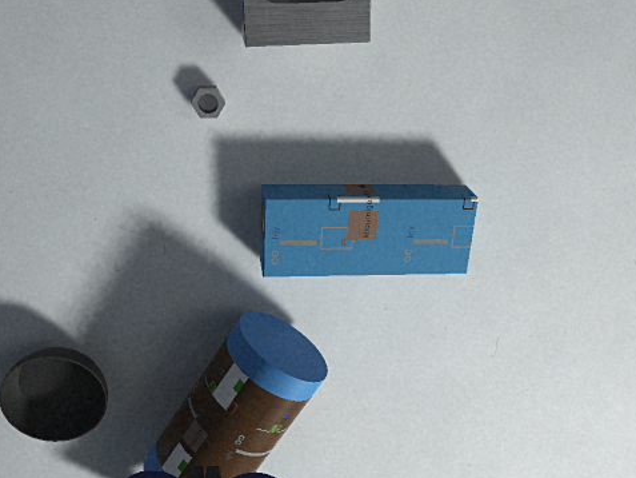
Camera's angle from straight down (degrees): 25°
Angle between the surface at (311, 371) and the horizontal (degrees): 90°
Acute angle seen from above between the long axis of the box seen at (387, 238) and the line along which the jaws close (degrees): 2°
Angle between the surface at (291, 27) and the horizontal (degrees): 0°
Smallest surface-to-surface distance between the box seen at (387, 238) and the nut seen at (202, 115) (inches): 2 inches
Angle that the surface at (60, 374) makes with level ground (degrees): 0°
